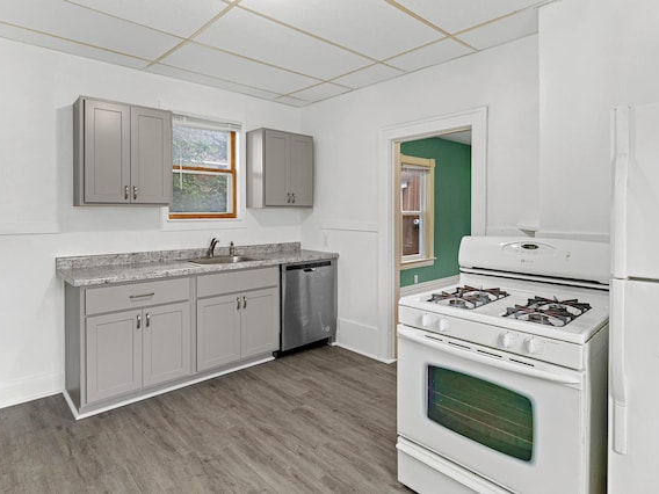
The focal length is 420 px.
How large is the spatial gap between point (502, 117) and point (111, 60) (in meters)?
3.06

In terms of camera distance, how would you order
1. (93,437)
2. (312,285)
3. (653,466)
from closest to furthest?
(653,466) < (93,437) < (312,285)

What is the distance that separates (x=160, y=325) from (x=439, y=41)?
2.91 meters

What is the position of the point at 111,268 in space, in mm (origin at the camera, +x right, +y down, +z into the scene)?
(-1718, 170, 3392)

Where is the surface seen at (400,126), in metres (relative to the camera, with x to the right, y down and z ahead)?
(0.63, -1.07, 3.74)

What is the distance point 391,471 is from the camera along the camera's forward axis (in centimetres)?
229

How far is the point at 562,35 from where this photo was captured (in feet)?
7.98

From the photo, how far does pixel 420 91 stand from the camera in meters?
3.57

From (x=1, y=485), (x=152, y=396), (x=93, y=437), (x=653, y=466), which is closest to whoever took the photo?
(x=653, y=466)

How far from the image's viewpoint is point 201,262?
380cm

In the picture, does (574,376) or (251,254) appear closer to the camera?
(574,376)

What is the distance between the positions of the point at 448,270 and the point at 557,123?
4.22 m

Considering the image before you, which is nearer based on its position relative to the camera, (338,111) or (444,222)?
(338,111)

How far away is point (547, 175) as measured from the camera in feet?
8.25

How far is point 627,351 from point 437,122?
2.45 m

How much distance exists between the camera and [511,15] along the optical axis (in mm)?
2594

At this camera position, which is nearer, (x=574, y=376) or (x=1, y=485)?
(x=574, y=376)

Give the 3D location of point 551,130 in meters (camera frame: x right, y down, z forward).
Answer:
(1.33, -0.70, 2.50)

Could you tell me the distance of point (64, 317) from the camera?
131 inches

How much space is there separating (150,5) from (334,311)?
3.04 metres

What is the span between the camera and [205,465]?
2368mm

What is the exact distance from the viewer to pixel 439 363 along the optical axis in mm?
1959

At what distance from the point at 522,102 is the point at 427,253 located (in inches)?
134
